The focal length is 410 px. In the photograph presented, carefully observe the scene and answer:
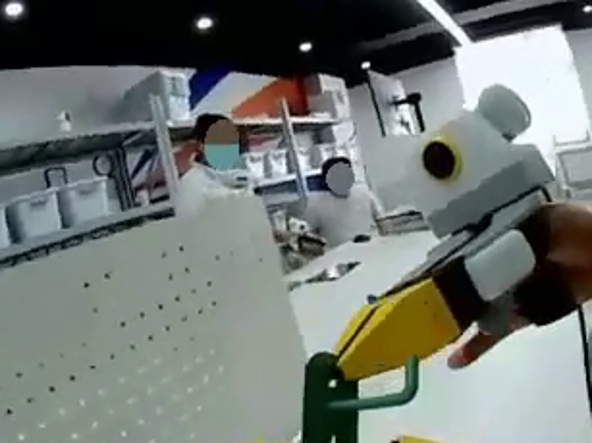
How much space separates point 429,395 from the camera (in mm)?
579

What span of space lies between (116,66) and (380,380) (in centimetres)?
339.2

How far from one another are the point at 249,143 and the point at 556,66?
4148 millimetres

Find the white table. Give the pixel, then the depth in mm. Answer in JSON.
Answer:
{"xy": [517, 415], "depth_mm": 451}

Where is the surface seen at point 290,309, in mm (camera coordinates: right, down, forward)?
(-10, 131, 602)

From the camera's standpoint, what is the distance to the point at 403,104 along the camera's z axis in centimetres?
227.1

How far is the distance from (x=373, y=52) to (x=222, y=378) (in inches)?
218.26

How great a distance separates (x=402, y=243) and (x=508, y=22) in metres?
4.601

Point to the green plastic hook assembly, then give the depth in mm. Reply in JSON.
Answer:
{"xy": [340, 407], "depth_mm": 131}

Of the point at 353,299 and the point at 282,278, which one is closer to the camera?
the point at 282,278

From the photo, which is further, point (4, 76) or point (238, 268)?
point (4, 76)

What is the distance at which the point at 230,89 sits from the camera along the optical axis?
4.180 metres

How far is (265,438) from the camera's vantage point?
509 mm

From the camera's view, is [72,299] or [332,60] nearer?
[72,299]

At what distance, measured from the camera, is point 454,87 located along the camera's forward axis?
5388 mm

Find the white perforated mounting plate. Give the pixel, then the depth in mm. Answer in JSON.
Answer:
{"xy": [35, 436], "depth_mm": 280}

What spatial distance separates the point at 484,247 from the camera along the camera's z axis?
0.161 metres

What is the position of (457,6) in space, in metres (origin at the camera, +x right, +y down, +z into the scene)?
(1.863, -2.627, 4.132)

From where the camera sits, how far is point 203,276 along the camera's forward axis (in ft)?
1.593

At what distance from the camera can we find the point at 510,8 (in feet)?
12.841
